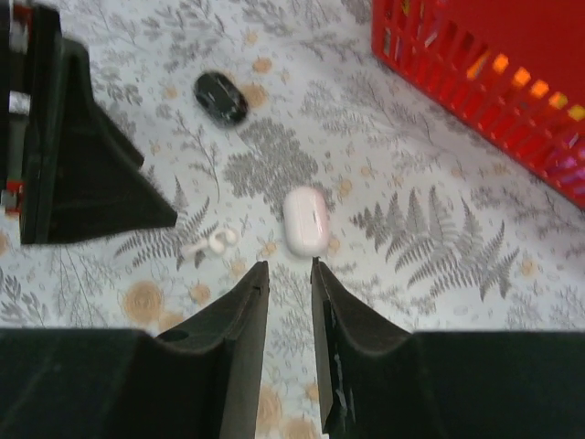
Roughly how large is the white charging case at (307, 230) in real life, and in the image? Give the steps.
Actual span: about 6.5 cm
Edges: (302, 186), (310, 256)
Span in pixels = sqrt((310 - 302)^2 + (256 - 186)^2) = 70 px
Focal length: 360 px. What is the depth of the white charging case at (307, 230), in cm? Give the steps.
Distance = focal length * actual span / span in pixels = 360 * 6.5 / 70 = 33.4 cm
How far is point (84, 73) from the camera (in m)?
0.150
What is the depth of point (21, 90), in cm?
16.6
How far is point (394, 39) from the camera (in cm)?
32.9
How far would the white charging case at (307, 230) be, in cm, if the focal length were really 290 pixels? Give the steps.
Distance = focal length * actual span / span in pixels = 290 * 6.5 / 70 = 26.9 cm
